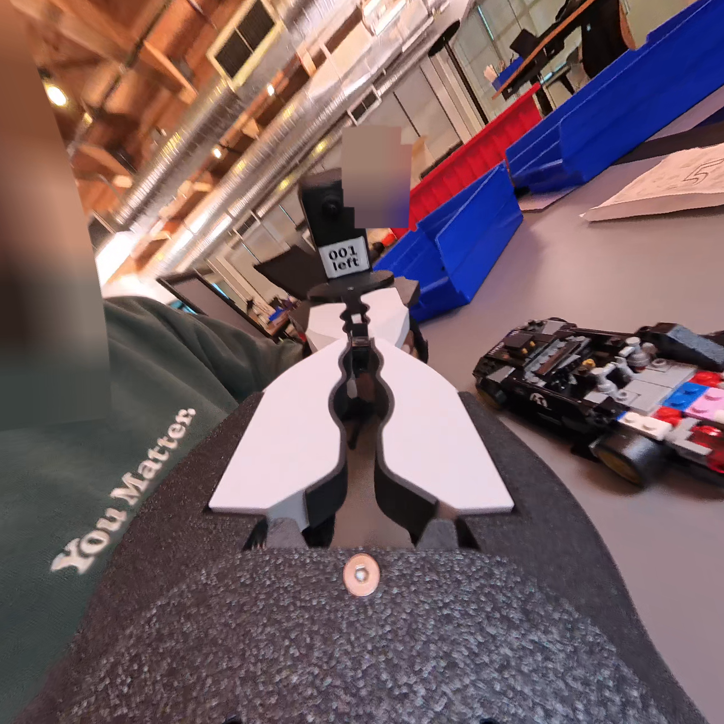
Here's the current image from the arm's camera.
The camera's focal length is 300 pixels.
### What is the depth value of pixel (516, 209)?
Estimated at 52.9 cm.

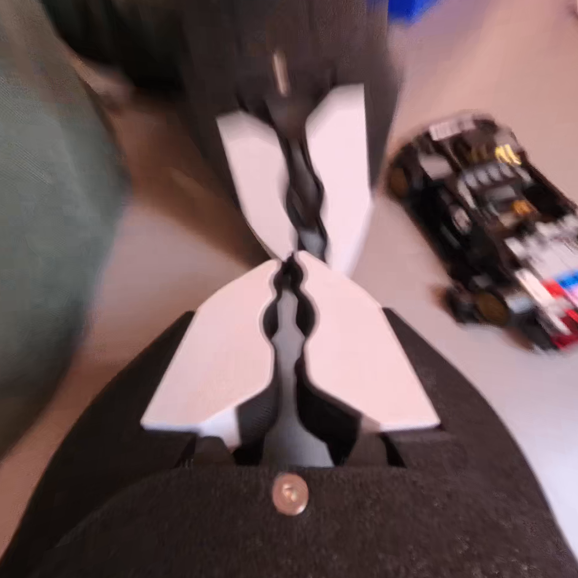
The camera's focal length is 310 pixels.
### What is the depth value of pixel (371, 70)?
Estimated at 12.6 cm.

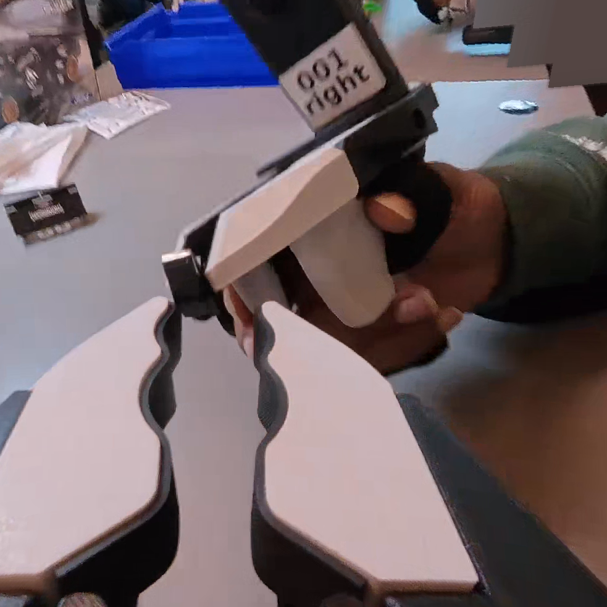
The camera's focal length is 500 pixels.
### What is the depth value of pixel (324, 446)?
Estimated at 8.2 cm.

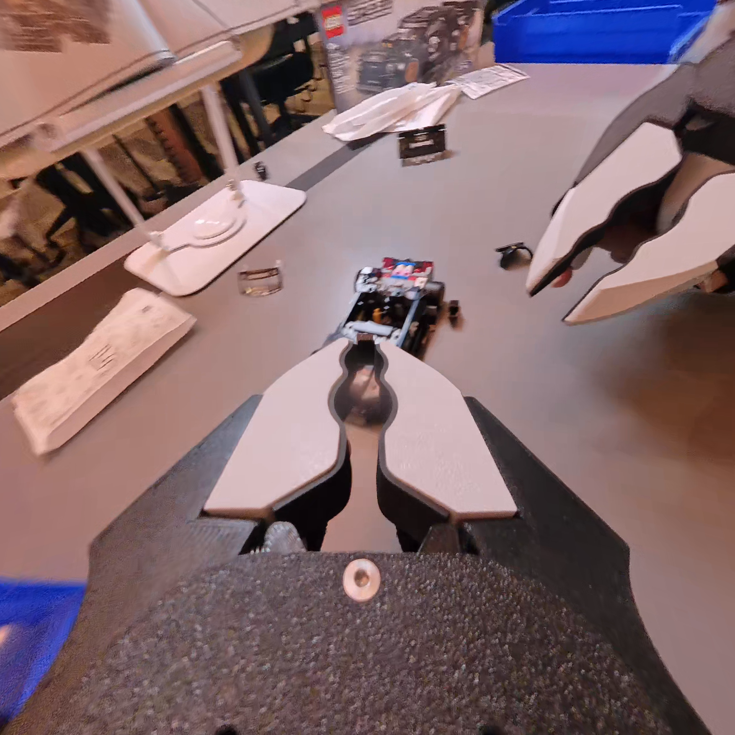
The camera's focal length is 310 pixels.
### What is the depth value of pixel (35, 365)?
Estimated at 33.8 cm.

